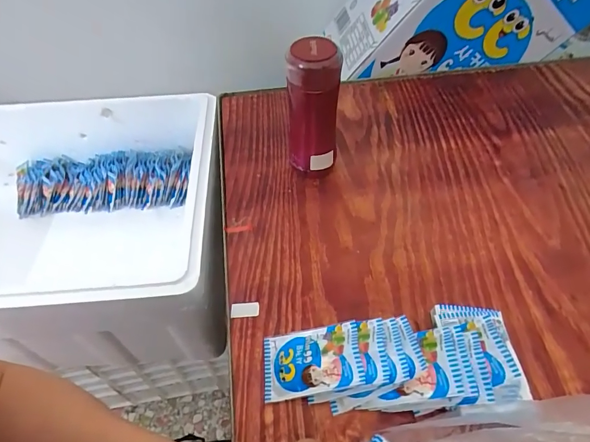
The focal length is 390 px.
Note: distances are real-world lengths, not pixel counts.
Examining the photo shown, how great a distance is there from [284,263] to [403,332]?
0.168 metres

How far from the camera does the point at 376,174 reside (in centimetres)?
57.4

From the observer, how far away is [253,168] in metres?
0.591

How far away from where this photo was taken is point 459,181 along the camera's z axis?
0.559 m

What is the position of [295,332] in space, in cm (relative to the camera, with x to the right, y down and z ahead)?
(0.1, 12.2, 42.2)

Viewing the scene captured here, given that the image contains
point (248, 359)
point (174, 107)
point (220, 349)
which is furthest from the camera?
point (174, 107)

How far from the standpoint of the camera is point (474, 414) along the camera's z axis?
341 millimetres

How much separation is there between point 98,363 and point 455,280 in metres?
0.516

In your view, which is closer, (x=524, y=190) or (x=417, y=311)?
(x=417, y=311)

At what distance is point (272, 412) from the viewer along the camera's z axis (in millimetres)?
381

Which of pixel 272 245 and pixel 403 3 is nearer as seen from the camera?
pixel 272 245

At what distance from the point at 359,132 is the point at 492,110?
0.239 m

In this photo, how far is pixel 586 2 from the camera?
0.663 m

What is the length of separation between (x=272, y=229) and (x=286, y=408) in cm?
22.7

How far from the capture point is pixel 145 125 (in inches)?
28.51

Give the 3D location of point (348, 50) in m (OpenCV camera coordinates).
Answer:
(0.109, -0.350, 0.787)

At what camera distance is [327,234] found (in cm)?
51.2

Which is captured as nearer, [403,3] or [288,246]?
[288,246]

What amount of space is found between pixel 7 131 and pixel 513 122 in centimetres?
91.5

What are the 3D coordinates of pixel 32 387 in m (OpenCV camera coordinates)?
(-0.217, 0.138, 0.318)

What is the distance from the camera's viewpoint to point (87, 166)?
0.779m

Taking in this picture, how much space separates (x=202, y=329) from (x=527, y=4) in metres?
0.754

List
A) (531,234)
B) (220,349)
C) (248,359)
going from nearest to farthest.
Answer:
(248,359), (531,234), (220,349)
